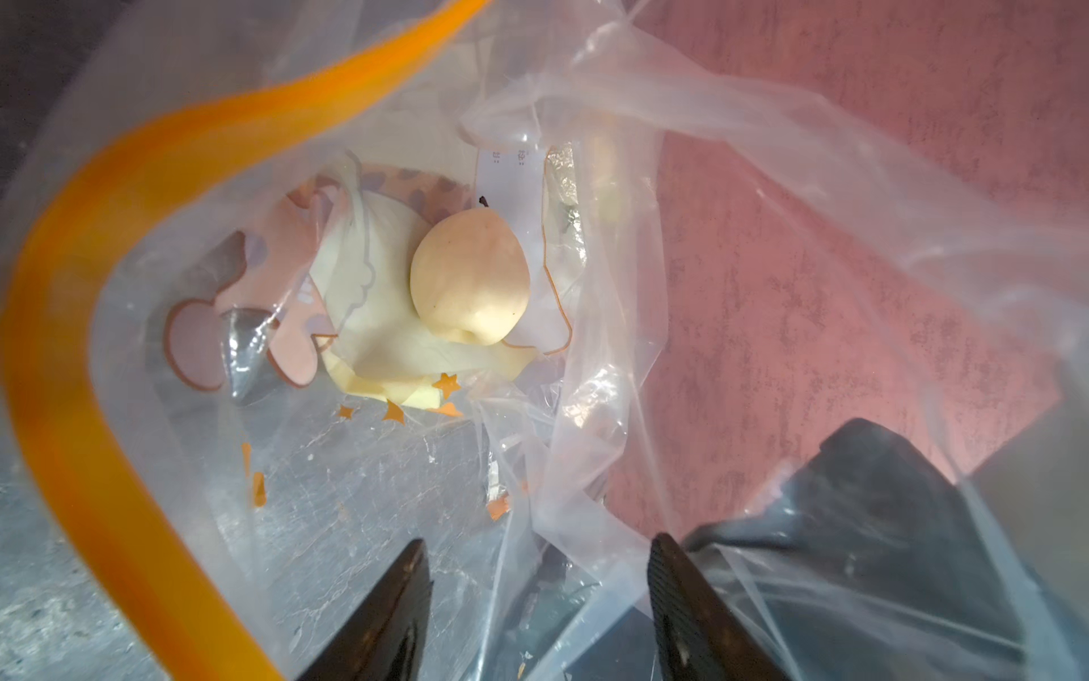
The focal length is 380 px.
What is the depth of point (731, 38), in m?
0.543
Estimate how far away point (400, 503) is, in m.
0.253
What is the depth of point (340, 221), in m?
0.191
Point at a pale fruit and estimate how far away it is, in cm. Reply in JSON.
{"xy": [471, 273], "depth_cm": 22.1}
